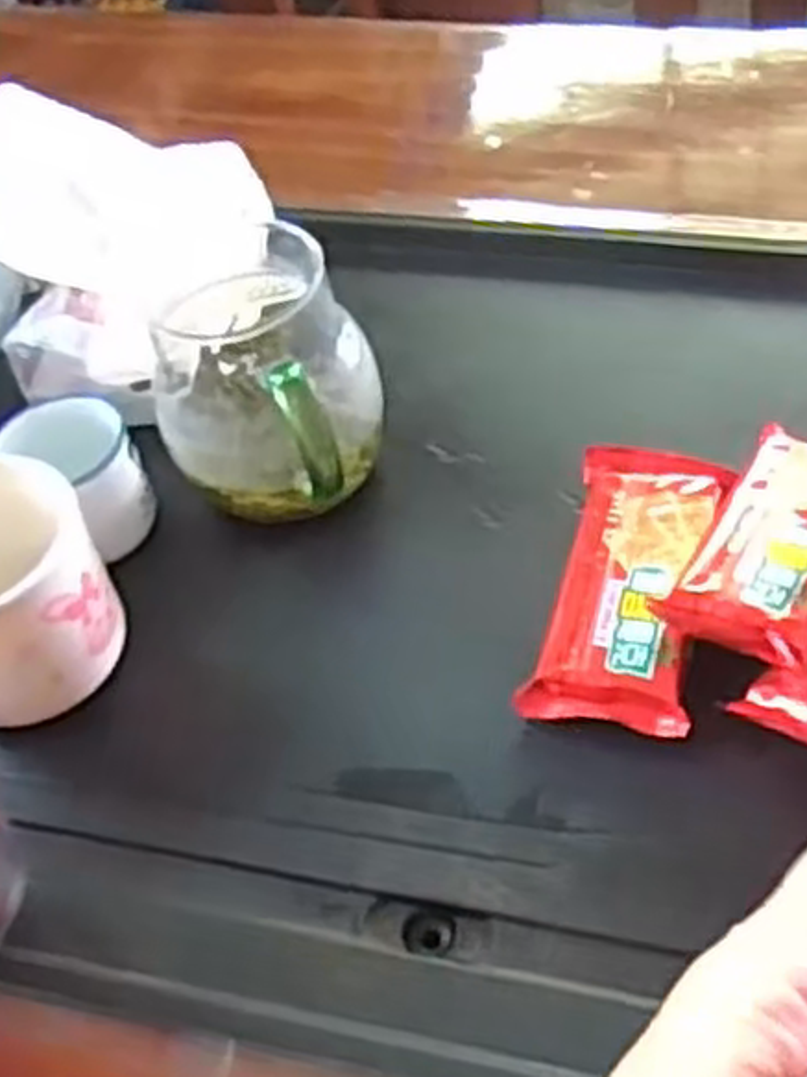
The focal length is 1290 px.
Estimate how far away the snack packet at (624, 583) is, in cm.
47.2
